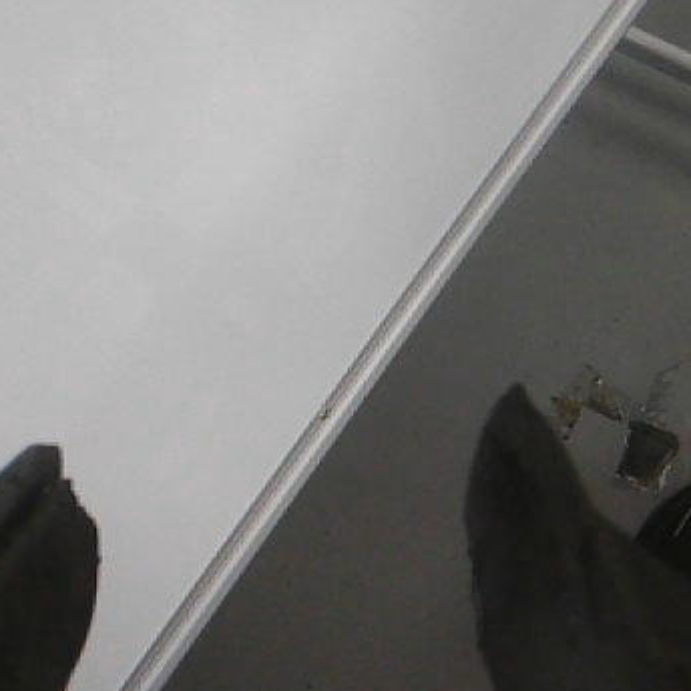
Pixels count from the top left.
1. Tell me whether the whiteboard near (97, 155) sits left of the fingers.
yes
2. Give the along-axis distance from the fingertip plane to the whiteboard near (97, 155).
That'd be 22.5 cm.
